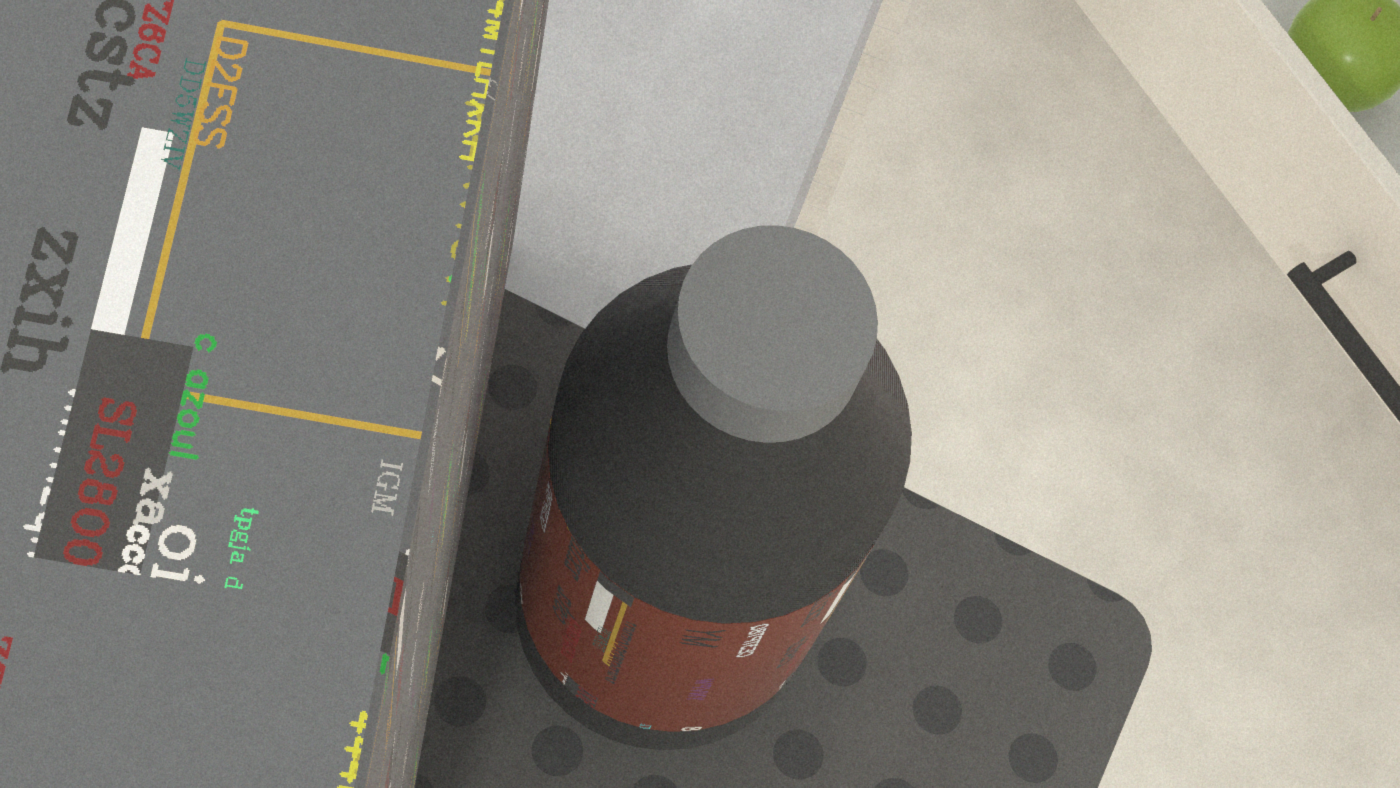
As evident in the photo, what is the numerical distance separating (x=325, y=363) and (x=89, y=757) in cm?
3.8

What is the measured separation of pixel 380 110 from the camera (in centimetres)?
22.0

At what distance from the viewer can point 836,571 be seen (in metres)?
0.399

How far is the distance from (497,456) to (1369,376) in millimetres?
833

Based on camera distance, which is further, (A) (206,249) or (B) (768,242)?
(B) (768,242)

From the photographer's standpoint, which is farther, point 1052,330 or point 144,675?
point 1052,330

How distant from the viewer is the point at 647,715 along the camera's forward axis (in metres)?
0.464

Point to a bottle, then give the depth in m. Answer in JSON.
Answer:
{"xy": [709, 488], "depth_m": 0.382}

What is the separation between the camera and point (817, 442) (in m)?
0.380

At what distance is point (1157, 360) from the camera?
4.847ft

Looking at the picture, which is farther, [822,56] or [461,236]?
[822,56]

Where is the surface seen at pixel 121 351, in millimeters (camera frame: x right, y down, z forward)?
(-49, -4, 209)

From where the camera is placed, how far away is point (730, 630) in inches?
16.21

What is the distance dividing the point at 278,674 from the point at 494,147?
70mm

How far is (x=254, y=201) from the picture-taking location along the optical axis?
8.48 inches

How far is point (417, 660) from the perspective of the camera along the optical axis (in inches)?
12.18

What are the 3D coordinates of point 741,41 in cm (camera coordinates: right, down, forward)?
(0.9, -7.9, 55.1)

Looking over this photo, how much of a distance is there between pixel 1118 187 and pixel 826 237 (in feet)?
0.619
